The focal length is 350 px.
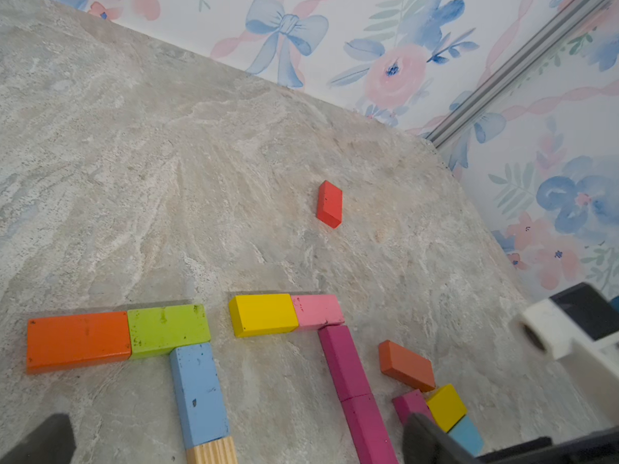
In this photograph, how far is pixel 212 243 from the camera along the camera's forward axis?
0.313 meters

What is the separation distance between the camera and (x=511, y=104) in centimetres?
79.3

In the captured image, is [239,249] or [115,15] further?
[115,15]

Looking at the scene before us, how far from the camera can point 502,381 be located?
48.4 centimetres

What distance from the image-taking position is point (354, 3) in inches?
21.81

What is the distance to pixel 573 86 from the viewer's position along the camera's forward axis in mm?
727

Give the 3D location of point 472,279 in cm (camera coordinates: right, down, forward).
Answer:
(23.7, 6.7, 58.9)

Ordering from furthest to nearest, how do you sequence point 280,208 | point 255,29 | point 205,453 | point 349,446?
1. point 255,29
2. point 280,208
3. point 349,446
4. point 205,453

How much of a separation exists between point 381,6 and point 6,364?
641 mm

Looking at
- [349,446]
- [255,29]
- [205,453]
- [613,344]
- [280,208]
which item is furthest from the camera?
[255,29]

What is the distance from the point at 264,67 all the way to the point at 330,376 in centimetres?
45.9

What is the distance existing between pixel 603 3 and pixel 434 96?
26.8 centimetres

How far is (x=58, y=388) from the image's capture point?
7.22 inches

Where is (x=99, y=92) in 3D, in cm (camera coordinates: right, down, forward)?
(-21.7, -13.6, 32.1)

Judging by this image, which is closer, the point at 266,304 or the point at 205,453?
the point at 205,453

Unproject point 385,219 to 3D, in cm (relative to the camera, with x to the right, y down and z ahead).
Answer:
(10.1, -1.7, 53.1)

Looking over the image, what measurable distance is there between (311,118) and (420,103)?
317 mm

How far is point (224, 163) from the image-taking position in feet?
1.255

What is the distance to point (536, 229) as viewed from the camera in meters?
0.749

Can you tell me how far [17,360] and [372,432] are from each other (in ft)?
0.871

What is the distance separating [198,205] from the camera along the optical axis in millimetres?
326

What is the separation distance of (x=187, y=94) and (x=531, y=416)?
1.823ft

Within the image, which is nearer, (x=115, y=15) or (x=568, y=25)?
(x=115, y=15)
